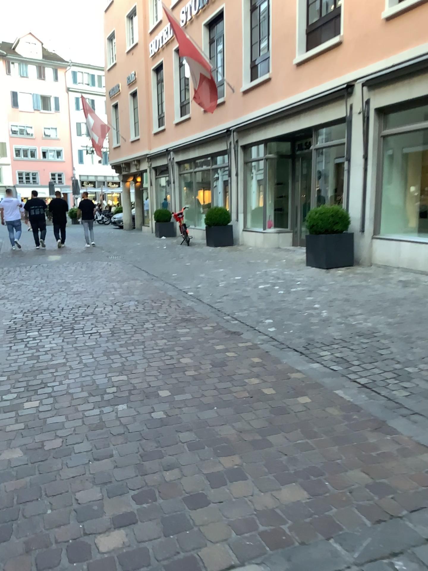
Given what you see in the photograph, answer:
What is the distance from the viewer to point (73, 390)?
10.4ft

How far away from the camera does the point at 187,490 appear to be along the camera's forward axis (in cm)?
201

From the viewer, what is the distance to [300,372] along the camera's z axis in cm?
348

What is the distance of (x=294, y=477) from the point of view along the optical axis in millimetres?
2096

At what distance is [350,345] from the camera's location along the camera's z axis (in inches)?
160

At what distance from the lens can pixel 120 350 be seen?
4.03 meters

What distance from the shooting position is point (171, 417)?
108 inches

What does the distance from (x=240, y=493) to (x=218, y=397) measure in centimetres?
106

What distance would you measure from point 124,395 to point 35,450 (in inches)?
29.7

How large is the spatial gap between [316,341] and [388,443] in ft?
6.03

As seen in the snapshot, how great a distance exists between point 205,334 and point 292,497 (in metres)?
2.60

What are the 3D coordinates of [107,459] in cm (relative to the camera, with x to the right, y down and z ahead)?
(-51, 87, 228)

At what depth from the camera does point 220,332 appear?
4.57 m

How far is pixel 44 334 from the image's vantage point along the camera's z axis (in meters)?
4.61

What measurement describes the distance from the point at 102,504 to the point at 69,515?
134 mm

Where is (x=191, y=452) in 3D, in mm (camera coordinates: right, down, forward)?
(-105, 853, 2332)

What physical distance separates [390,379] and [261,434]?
1262 mm

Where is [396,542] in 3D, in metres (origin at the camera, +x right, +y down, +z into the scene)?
(0.65, 0.94, 1.69)
